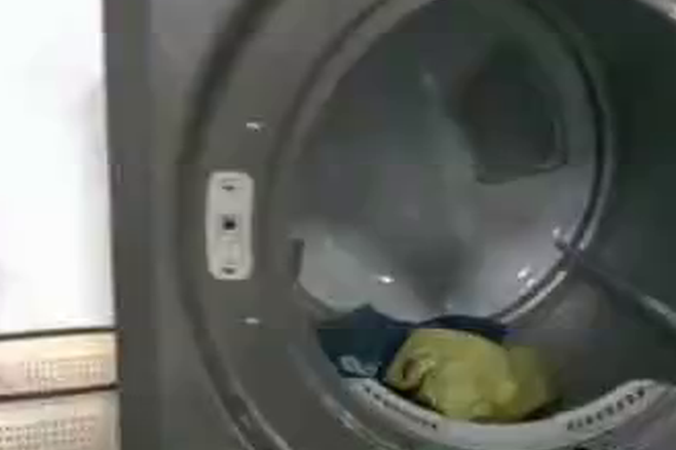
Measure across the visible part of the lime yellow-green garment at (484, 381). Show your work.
True span ~ 3.5 cm
Edge pixels: (396, 359), (551, 398)
Span in pixels = sqrt((551 - 396)**2 + (398 - 359)**2) = 160 px
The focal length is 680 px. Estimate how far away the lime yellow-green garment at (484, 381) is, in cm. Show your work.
Depth = focal length * true span / span in pixels = 680 * 3.5 / 160 = 14.9 cm
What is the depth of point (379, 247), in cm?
19.8
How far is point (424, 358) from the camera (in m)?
0.151
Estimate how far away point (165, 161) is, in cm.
7.9
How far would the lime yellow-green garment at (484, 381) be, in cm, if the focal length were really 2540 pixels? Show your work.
Depth = focal length * true span / span in pixels = 2540 * 3.5 / 160 = 55.6 cm
